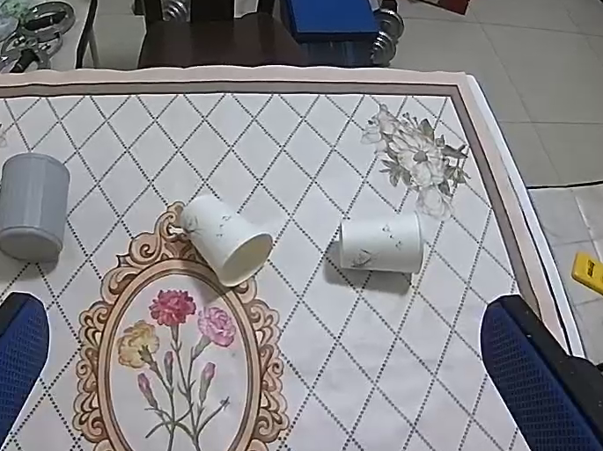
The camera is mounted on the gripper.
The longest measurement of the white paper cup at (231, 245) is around 4.0 in.
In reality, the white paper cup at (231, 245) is 2.4 in wide.
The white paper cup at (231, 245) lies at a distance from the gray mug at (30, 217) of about 8.5 in.
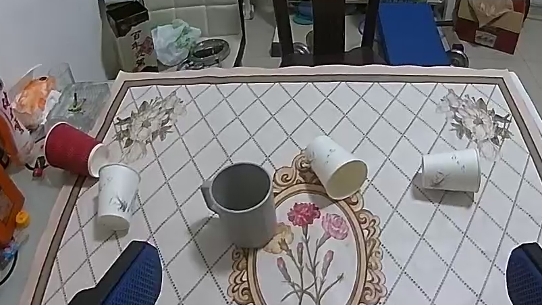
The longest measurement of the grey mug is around 4.6 in.
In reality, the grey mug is 3.3 in wide.
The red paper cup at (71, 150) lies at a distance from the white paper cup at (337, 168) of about 18.0 in.
